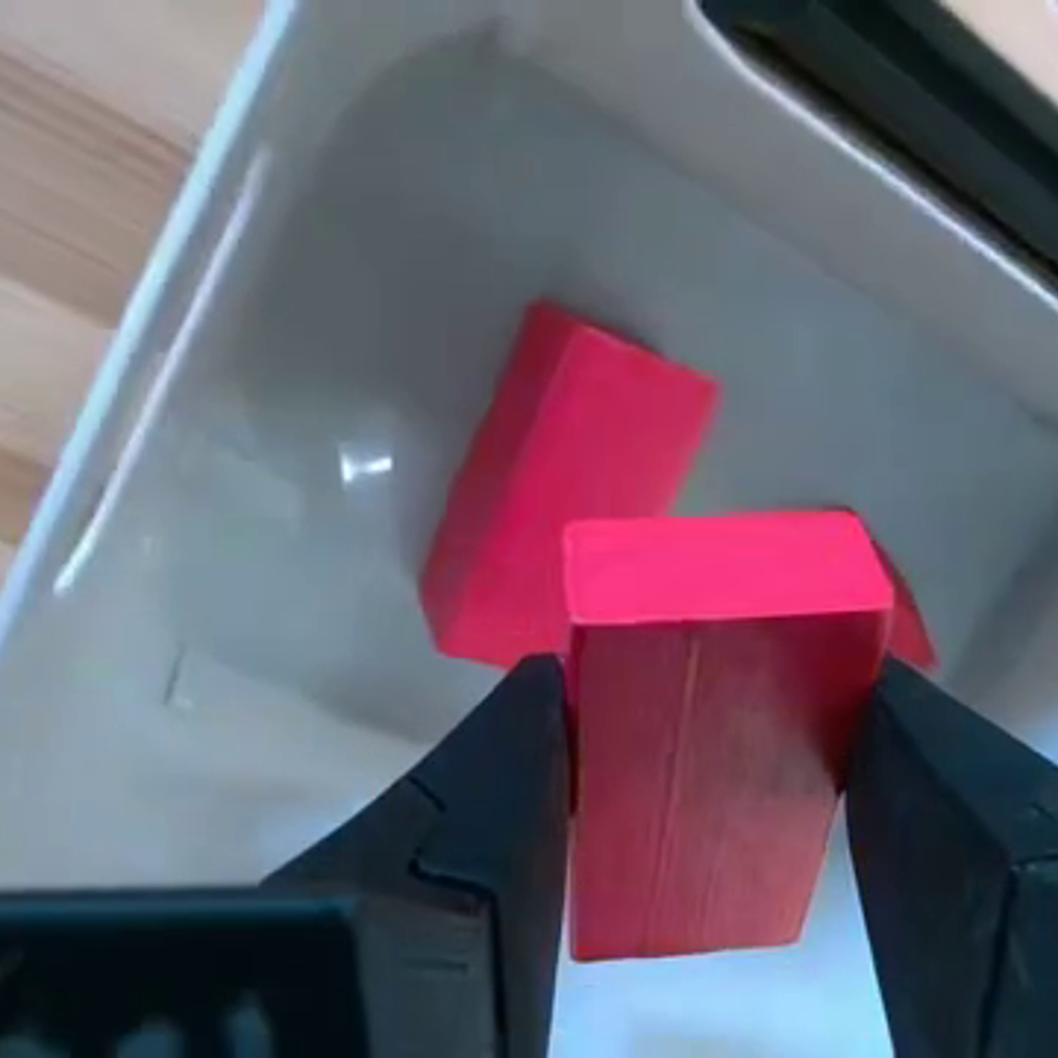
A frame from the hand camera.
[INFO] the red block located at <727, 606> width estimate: 27 millimetres
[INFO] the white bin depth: 170 millimetres
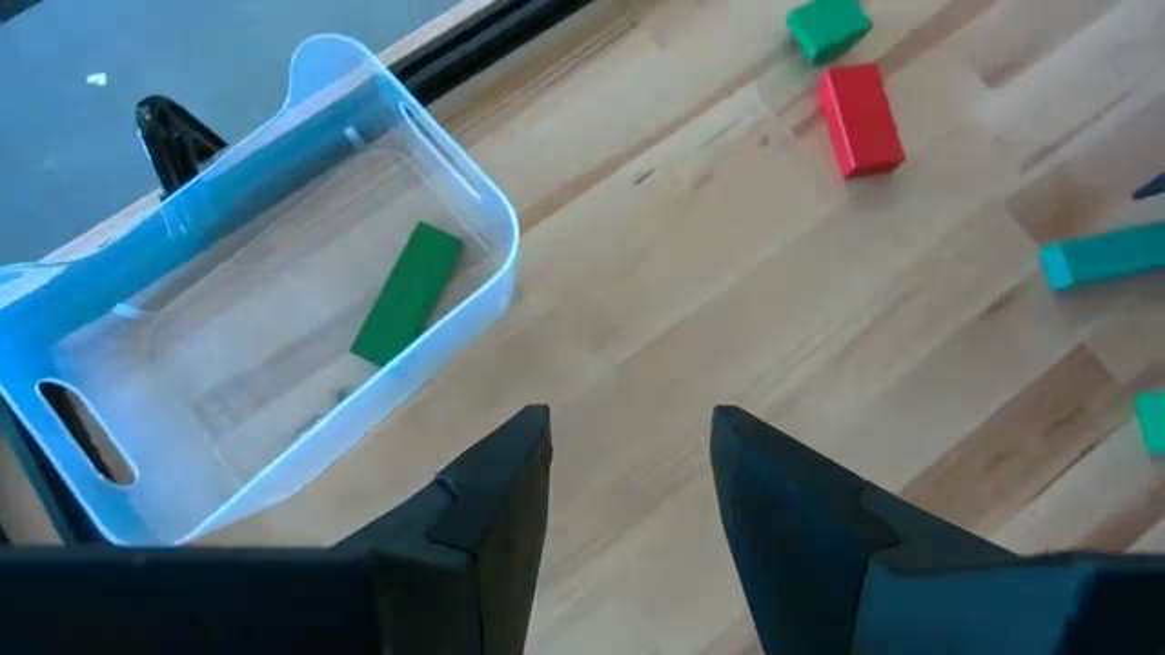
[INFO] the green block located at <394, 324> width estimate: 27 millimetres
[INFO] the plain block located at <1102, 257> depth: 308 millimetres
